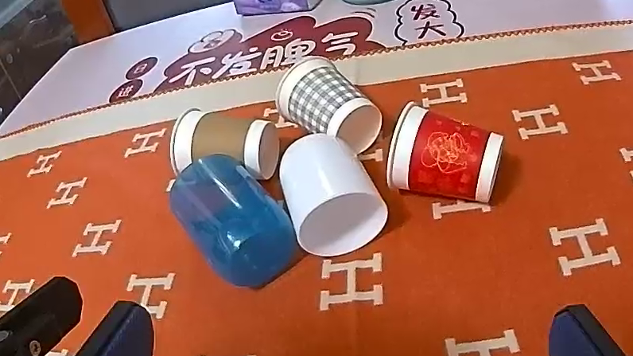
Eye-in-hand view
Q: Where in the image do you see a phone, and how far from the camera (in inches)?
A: I can't tell, because I don't see any phone.
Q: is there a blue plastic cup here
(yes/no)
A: Yes.
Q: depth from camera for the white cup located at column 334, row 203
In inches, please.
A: Approximately 13in.
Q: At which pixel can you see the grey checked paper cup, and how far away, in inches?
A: column 326, row 103, 17in
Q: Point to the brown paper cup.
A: column 223, row 143
